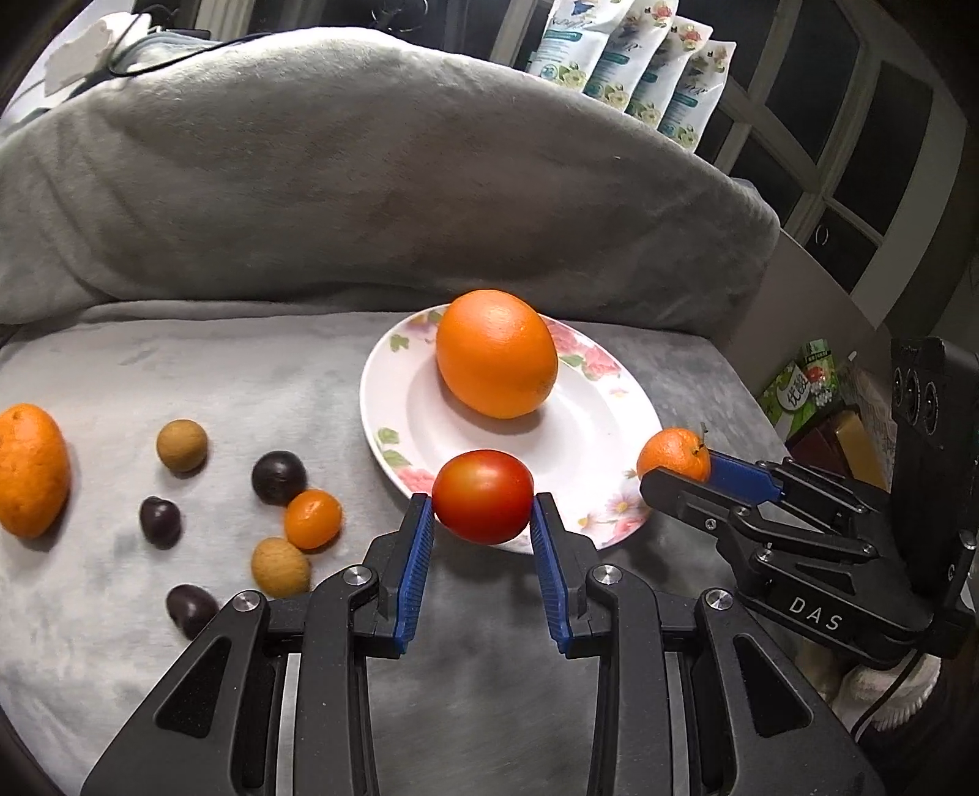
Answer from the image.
In terms of real-world dimensions, which object is larger, the large orange at [495, 354] or the red tomato at [483, 496]? Answer: the large orange
quick one: in the image, would the grey cushion at [367, 183] go down or up to get to the floral plate at [391, 392]? Answer: down
Look at the small mandarin: is the red tomato at [483, 496] to its left or its right in the photo? Answer: right
Picture-wise, is the grey cushion at [367, 183] up or down from the large orange at [495, 354]? Answer: up
Which way, left or right, should the large orange at [495, 354] be dragged across the image to reach the small mandarin? Answer: left
